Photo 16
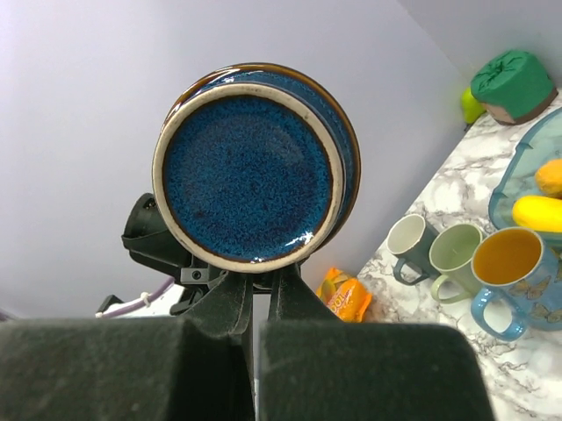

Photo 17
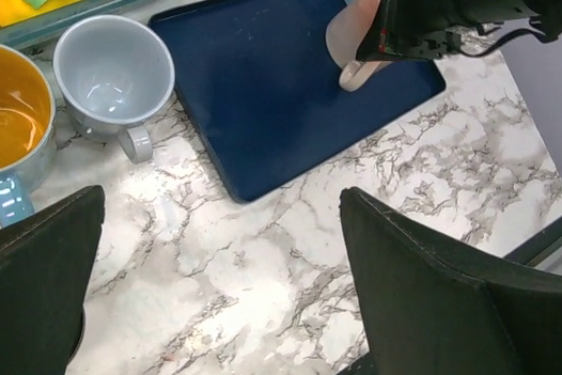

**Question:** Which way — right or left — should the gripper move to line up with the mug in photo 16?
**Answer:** Right

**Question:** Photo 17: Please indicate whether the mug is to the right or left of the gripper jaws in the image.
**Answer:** Left

